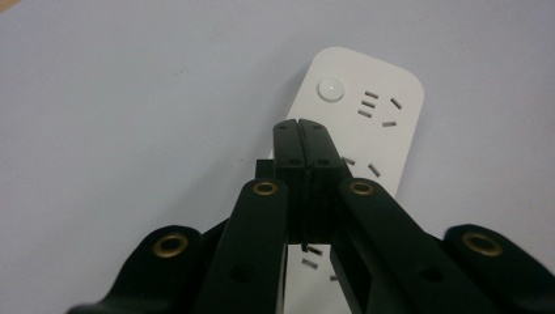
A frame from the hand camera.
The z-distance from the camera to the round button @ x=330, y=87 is 16.4 cm.
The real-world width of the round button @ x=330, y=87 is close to 1.4 cm.
